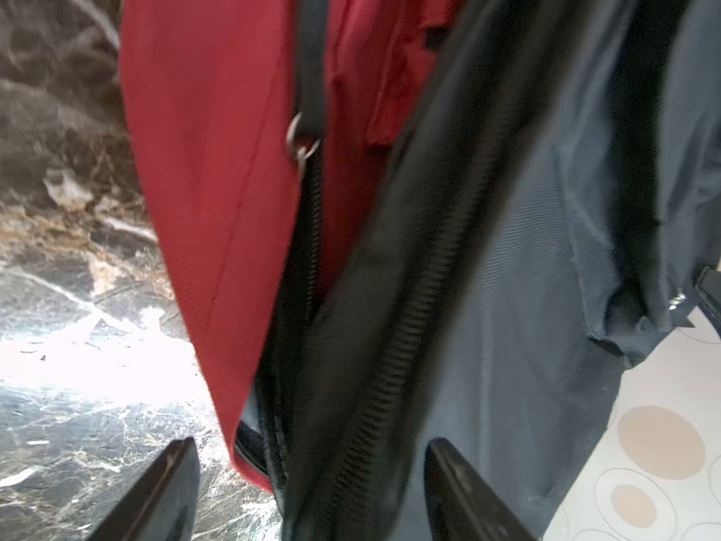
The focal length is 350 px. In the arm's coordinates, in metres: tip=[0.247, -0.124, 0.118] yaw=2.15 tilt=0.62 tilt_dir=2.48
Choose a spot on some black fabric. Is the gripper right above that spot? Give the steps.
Black fabric: pixel (639, 177)
Where the gripper would land: (194, 311)
Offset right in the picture ≈ 0.197 m
Offset up in the picture ≈ 0.061 m
Picture right, in the arm's axes = (cos(yaw), sin(yaw)) = (cos(2.15), sin(2.15)) = (-0.547, 0.837)
Picture up, in the arm's axes = (-sin(yaw), cos(yaw)) = (-0.837, -0.547)
Move = offset right × picture right + offset up × picture up = 0.197 × (-0.547, 0.837) + 0.061 × (-0.837, -0.547) = (-0.159, 0.132) m
New position = tip + move = (0.247, -0.124) + (-0.159, 0.132) = (0.088, 0.008) m
Length of the move = √((-0.159)² + 0.132²) = 0.207 m
Lined up (within 0.02 m)? 0.207 ≥ 0.02, so no
